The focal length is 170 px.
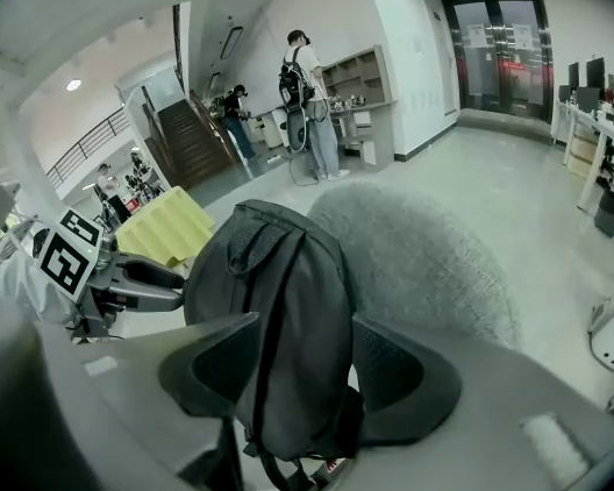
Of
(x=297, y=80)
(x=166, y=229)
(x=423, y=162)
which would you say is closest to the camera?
(x=166, y=229)

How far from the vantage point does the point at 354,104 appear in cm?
148.0

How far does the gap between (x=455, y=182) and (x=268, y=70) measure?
3432 mm

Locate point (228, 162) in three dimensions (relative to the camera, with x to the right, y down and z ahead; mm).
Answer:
(-1699, -1772, 3317)

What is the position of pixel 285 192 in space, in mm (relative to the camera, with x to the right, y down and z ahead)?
(-264, -648, 2068)

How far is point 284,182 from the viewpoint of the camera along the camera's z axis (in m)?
2.195

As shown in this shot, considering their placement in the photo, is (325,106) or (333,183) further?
(333,183)

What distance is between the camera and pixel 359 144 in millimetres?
1741

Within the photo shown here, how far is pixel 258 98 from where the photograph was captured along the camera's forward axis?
9.783ft

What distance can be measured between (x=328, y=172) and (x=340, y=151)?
93.3cm

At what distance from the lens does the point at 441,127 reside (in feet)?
6.569

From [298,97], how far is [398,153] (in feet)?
4.309

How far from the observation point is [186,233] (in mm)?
992

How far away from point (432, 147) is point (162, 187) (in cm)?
472.3

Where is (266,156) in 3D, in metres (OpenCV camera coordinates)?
(-0.705, -1.553, 2.783)

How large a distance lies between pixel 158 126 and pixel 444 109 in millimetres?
6711

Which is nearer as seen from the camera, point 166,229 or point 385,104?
point 166,229

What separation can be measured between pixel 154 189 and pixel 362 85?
12.425ft

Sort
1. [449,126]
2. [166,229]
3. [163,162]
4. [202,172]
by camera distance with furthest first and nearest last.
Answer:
[202,172] > [163,162] > [449,126] > [166,229]

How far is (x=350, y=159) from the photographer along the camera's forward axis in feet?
7.419

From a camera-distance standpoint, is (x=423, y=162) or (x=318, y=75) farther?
(x=423, y=162)

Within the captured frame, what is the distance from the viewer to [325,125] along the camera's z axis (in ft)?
4.979

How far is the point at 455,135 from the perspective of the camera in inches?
79.83
